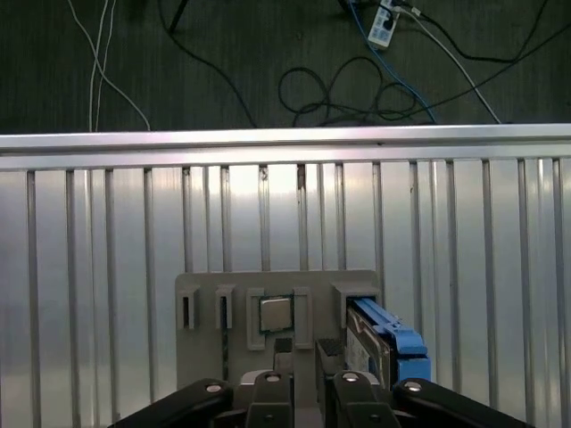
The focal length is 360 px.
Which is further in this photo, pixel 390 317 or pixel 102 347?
pixel 102 347

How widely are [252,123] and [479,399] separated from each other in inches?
40.92

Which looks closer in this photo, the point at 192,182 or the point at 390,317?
the point at 390,317

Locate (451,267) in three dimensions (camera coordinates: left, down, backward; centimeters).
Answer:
(-18.2, 5.4, -38.2)

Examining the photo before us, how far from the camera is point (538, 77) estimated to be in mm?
1262

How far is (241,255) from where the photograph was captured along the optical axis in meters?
0.370

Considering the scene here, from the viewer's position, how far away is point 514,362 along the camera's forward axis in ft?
1.237

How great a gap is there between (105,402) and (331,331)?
24.5 centimetres

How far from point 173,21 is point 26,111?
59.2 centimetres

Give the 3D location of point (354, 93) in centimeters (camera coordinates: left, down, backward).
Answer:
(-24.8, -43.7, -123.3)

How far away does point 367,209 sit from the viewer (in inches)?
14.75

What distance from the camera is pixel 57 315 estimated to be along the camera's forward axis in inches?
14.26

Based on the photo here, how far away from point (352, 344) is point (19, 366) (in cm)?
33.9

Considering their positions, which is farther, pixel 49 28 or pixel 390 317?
pixel 49 28

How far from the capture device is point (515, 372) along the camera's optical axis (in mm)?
377

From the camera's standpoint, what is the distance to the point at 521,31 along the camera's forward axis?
4.135 ft

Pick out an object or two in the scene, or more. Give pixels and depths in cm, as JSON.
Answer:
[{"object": "holder", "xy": [207, 287], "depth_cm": 36.0}, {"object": "chip", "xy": [275, 314], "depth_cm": 35.2}, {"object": "disk", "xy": [385, 346], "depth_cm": 22.2}]

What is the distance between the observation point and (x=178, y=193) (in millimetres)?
369
